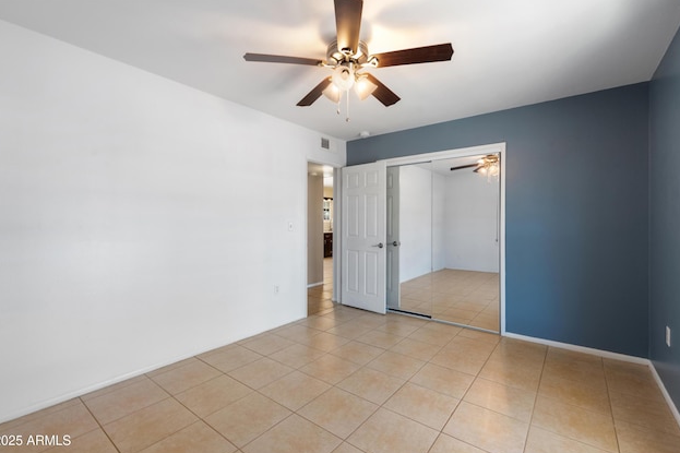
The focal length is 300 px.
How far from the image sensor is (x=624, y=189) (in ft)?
9.26

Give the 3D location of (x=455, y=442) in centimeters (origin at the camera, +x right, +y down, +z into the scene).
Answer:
(70, 130, 176)

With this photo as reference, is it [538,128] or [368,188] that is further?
[368,188]

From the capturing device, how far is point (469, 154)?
367cm

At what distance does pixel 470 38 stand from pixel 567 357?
3.05 meters

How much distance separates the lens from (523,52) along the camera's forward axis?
2.29 meters

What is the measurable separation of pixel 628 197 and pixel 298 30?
3.31 m

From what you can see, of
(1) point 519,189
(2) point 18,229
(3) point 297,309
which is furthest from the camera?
(3) point 297,309

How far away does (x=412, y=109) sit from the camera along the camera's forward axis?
344cm

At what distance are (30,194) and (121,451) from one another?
1813 millimetres

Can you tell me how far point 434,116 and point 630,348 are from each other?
3.12 metres

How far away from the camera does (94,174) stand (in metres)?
2.37

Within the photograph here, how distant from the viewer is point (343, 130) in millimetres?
4269

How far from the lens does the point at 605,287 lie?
2903 mm

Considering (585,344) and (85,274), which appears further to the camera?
(585,344)

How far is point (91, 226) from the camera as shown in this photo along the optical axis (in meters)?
2.35

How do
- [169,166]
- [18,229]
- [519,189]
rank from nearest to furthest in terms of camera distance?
[18,229] < [169,166] < [519,189]

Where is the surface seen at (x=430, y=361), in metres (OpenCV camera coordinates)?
(0.87, 1.30, 2.81)

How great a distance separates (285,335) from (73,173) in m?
2.50

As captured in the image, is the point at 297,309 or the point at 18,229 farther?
the point at 297,309

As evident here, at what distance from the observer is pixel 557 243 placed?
10.3ft

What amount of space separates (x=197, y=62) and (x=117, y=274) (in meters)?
1.89

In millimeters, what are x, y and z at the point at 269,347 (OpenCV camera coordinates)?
(-755, 1294, 3145)
